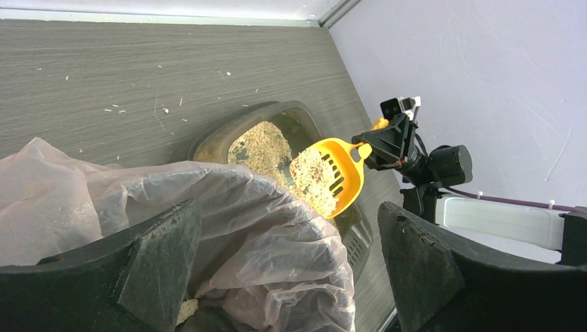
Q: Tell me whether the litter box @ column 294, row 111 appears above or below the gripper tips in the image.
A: above
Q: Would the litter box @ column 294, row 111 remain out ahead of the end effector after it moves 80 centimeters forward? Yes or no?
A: no
